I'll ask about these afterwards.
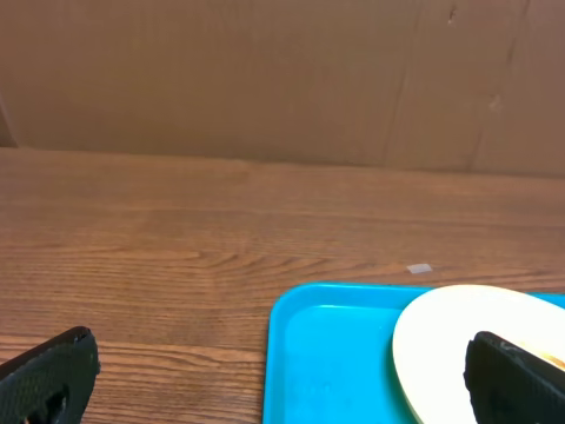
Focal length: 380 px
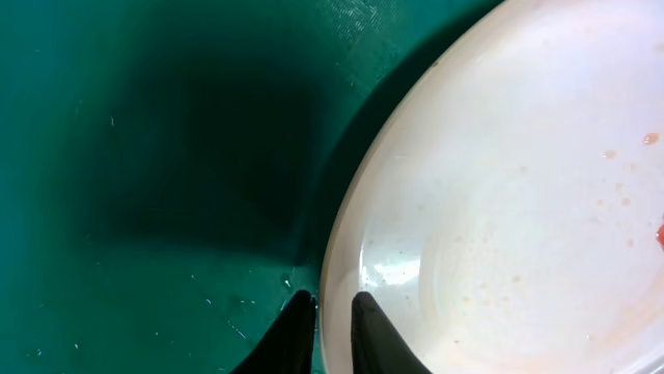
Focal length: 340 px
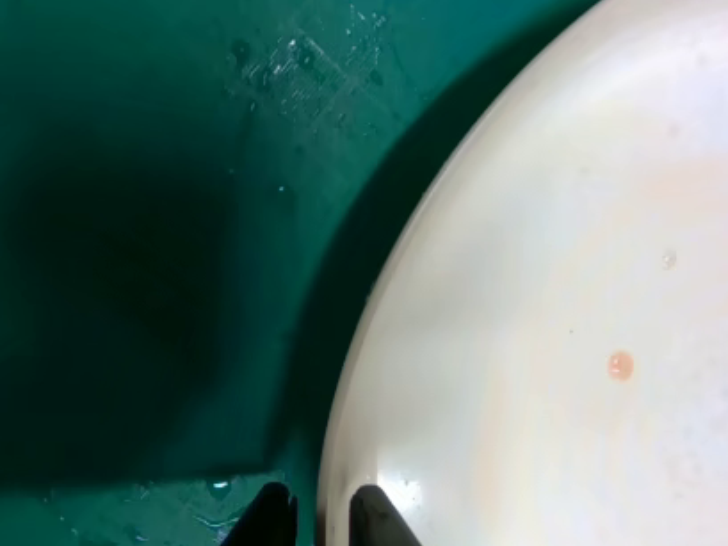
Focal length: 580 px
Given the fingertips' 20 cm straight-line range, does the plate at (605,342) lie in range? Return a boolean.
True
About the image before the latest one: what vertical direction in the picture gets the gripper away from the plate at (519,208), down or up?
down
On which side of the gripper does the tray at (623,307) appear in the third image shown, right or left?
right
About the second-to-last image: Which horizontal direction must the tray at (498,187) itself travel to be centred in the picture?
left
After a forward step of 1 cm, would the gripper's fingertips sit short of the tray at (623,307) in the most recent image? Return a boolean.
True
